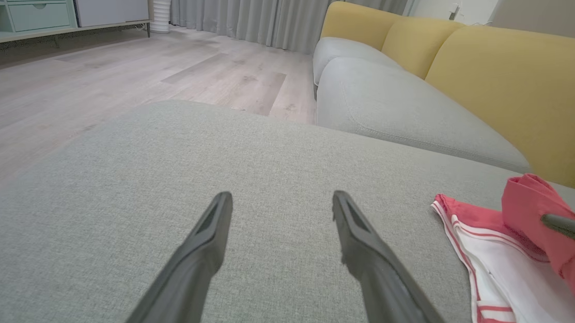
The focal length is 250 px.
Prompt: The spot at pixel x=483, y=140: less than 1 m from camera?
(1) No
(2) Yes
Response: (2) Yes

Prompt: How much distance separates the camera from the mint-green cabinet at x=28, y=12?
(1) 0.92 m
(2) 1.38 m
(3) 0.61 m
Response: (2) 1.38 m

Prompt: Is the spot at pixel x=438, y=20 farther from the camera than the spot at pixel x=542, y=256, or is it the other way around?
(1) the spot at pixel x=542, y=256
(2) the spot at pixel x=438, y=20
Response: (2) the spot at pixel x=438, y=20

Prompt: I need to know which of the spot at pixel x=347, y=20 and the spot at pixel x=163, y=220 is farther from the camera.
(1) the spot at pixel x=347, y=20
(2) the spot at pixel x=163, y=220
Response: (1) the spot at pixel x=347, y=20

